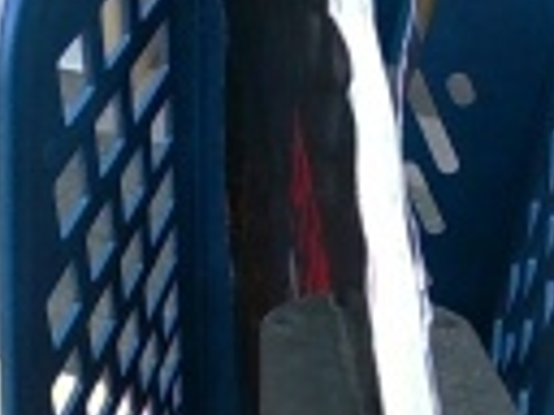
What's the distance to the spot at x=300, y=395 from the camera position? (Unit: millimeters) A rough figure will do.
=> 87
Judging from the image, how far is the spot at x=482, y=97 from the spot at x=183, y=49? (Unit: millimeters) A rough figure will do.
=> 67
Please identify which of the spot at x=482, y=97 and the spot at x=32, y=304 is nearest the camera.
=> spot at x=32, y=304
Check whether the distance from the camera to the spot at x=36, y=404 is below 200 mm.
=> yep
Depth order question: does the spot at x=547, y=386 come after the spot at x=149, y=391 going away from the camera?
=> nope
